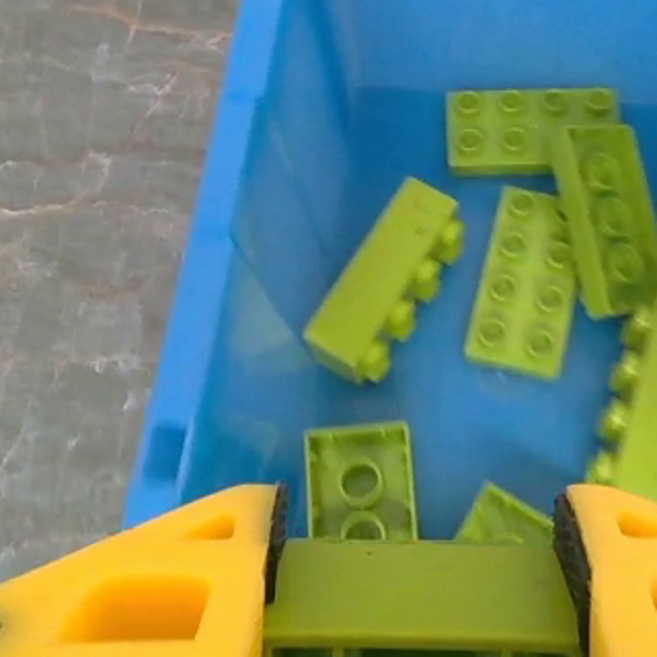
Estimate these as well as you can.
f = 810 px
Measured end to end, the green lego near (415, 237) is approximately 2.6 inches.
